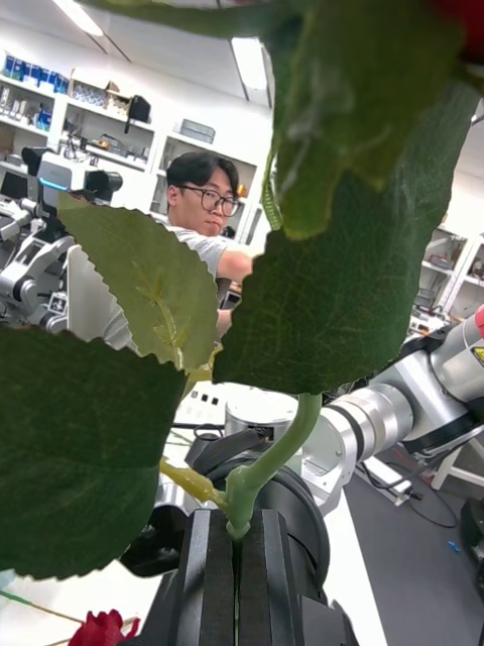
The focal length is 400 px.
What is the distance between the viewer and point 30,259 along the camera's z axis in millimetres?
2011

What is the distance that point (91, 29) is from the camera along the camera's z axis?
192.43 inches

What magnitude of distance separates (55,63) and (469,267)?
6.43 m

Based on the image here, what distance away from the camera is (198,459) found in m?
0.28

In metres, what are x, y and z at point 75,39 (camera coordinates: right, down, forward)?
(-2.260, -3.896, 5.370)

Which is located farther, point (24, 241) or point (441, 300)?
point (441, 300)

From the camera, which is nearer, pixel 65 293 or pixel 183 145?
pixel 65 293

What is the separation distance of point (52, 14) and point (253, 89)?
2.65 m

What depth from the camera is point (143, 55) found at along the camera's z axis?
16.892 ft

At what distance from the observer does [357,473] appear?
2.42 metres

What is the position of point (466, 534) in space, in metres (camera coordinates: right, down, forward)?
(1.206, 1.126, 2.082)

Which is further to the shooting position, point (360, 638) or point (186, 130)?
point (186, 130)

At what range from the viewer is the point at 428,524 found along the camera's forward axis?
2164mm

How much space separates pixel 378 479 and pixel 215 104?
5213 millimetres

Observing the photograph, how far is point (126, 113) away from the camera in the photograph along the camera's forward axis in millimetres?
5395

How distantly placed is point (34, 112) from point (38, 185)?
4.53 meters

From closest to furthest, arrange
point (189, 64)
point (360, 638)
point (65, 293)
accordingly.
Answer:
point (360, 638) < point (65, 293) < point (189, 64)

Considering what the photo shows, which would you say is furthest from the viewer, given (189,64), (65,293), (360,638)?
(189,64)

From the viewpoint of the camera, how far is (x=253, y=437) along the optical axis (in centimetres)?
28.7

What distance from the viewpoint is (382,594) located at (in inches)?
64.15

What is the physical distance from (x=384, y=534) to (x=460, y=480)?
109.8 cm

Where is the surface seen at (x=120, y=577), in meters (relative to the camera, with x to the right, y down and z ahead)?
(-0.155, 0.332, 0.510)

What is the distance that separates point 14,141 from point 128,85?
6.044ft
